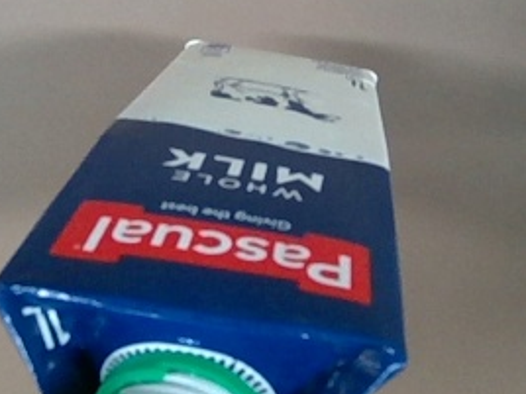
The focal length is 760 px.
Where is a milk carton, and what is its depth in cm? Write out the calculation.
Pixel: (201, 306)
Edges: (23, 352), (400, 320)
Size in pixels = sqrt((400 - 23)^2 + (352 - 320)^2) = 378 px
Real size ≈ 6.2 cm
Distance from the camera = focal length * real size / size in pixels = 760 * 6.2 / 378 = 12.5 cm
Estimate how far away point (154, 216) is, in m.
0.147
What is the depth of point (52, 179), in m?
0.418
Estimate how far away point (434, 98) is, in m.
0.408
